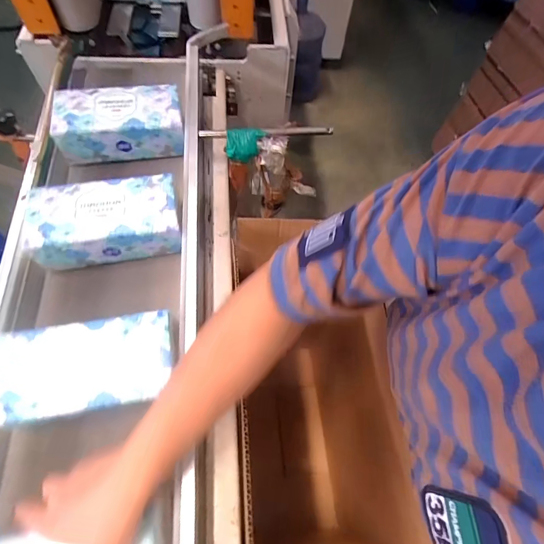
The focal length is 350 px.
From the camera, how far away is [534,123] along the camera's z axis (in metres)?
0.172

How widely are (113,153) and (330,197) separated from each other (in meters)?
1.448

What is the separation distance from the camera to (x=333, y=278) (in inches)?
10.10

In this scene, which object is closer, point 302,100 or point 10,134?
point 10,134

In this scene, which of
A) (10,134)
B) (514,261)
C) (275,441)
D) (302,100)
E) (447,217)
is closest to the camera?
(514,261)

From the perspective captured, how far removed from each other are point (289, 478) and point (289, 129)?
0.655 metres

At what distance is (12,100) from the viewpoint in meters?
1.780

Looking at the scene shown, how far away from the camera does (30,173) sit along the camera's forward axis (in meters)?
0.443

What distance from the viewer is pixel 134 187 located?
42.6cm

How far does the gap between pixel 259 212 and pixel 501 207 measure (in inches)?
30.91

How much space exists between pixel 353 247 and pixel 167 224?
0.251m

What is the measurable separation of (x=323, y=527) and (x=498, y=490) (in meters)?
0.578

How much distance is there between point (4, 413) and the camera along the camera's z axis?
314 millimetres

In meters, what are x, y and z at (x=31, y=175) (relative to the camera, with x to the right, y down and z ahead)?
(-0.307, -0.123, 0.443)

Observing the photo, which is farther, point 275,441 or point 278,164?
point 275,441

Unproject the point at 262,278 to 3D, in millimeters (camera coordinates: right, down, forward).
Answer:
(-8, 6, 299)

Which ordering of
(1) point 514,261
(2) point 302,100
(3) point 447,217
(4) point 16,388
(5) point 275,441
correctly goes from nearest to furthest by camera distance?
(1) point 514,261 < (3) point 447,217 < (4) point 16,388 < (5) point 275,441 < (2) point 302,100

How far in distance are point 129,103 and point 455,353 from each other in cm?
48.7

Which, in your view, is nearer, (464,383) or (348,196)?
(464,383)

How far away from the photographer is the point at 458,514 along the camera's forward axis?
0.750 ft

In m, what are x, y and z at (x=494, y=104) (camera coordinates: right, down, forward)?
(0.810, -0.612, 1.266)

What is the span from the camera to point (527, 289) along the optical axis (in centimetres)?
17.9

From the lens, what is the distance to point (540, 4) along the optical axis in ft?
2.922
